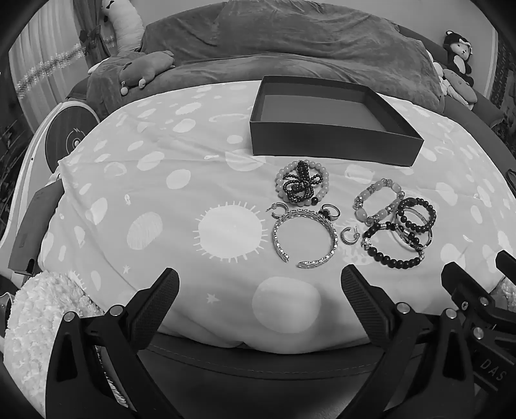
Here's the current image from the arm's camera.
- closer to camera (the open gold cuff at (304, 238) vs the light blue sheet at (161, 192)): The open gold cuff
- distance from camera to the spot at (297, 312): 13.3 cm
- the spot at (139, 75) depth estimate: 78.7 cm
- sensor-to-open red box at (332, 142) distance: 22.1 cm
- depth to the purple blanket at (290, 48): 94.4 cm
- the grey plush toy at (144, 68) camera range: 78.7 cm
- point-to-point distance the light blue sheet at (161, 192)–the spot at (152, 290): 16.5 cm
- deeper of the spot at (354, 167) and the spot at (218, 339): The spot at (354, 167)
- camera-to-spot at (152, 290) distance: 8.1 cm
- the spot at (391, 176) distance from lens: 21.6 cm
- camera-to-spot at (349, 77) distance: 76.4 cm
